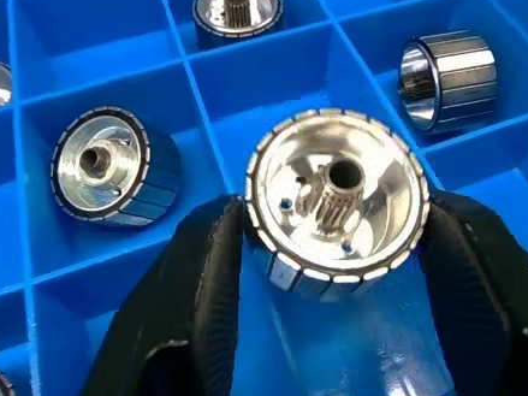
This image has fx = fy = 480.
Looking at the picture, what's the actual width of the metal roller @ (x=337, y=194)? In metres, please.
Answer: 0.039 m.
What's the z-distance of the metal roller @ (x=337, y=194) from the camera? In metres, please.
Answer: 0.100 m.
